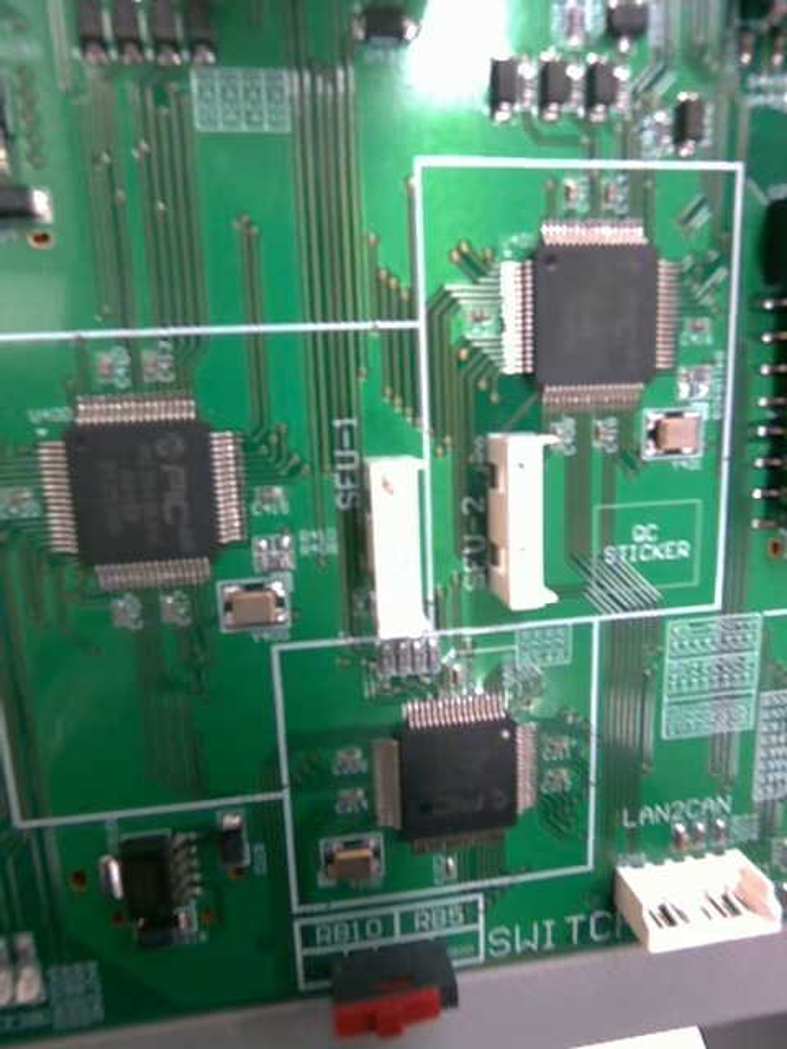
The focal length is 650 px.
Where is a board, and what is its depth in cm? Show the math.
Location: (286, 381)
Endpoints: (393, 9), (393, 944)
Size in pixels = 944 − 9 = 935 px
True size ≈ 7.2 cm
Distance from the camera = focal length × true size / size in pixels = 650 × 7.2 / 935 = 5.0 cm
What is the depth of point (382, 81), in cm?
4.4
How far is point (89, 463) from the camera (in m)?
0.045
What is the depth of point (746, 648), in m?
0.055
